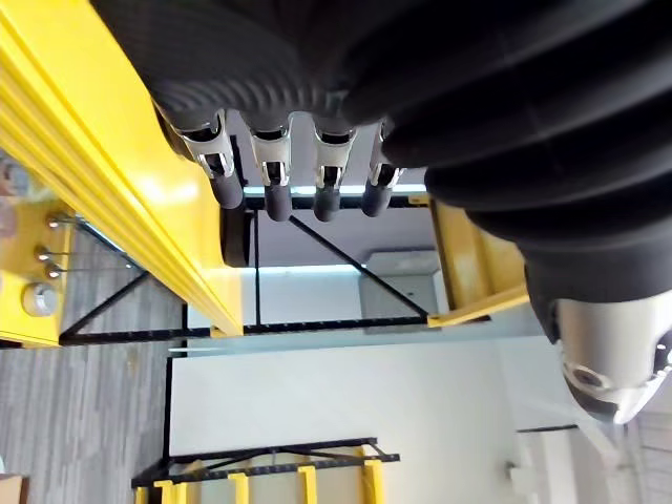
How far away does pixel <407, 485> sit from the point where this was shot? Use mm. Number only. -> 2109
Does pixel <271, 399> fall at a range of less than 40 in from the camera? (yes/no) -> no
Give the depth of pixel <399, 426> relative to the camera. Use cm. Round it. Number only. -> 221
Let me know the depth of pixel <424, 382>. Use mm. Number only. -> 2325
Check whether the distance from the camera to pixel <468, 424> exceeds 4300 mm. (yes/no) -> no
